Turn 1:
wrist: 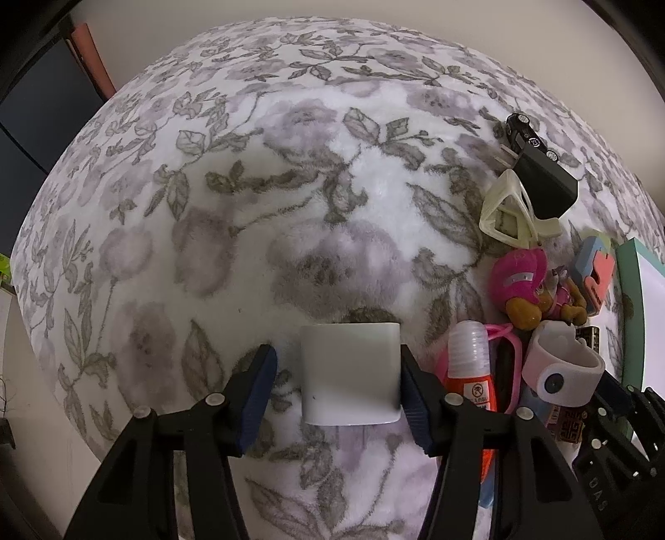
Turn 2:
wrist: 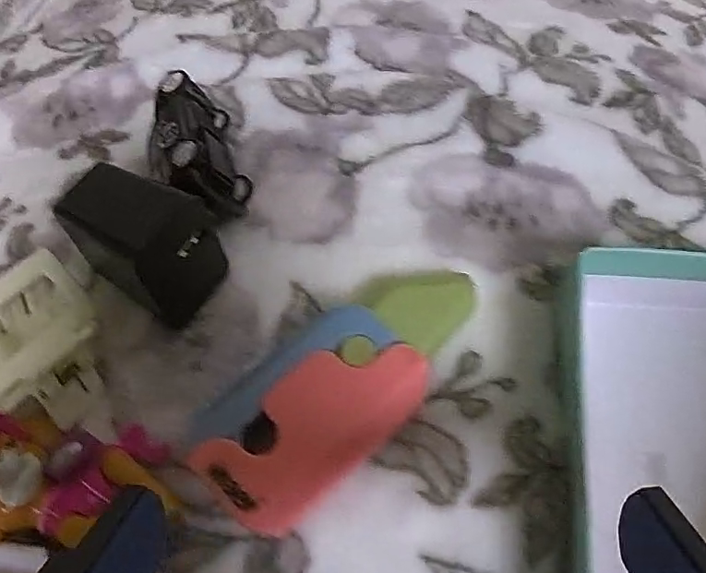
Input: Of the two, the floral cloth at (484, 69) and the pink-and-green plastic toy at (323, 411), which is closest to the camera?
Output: The pink-and-green plastic toy.
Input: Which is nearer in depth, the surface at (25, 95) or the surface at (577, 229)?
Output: The surface at (577, 229).
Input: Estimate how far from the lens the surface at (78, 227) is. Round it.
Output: 17 centimeters.
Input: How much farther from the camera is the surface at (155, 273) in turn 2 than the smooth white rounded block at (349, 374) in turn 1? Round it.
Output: 7 centimeters.
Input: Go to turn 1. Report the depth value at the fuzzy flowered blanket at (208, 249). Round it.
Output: 14 centimeters.
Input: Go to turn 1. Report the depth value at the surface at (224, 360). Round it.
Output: 12 centimeters.
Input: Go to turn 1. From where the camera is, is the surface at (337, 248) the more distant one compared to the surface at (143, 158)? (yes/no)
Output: No.
